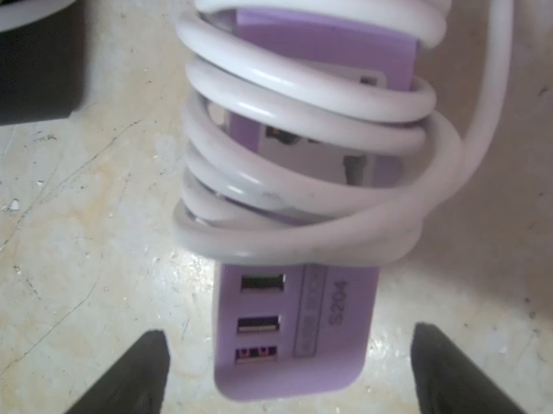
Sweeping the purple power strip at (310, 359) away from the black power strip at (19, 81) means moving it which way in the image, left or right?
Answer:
right
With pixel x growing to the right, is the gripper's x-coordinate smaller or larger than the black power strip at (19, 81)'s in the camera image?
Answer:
larger
